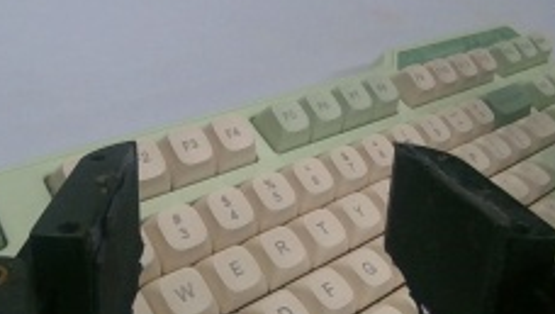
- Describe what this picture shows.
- A pale green keyboard with cream and green keys sits on a light surface, seen between two dark gripper fingers.
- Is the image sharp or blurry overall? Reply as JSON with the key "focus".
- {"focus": "blurry"}
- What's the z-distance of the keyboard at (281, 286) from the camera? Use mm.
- 167 millimetres from the camera.
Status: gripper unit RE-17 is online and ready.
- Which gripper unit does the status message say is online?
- The status message says unit RE-17 is online.
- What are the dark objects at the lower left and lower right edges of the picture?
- The gripper's fingers
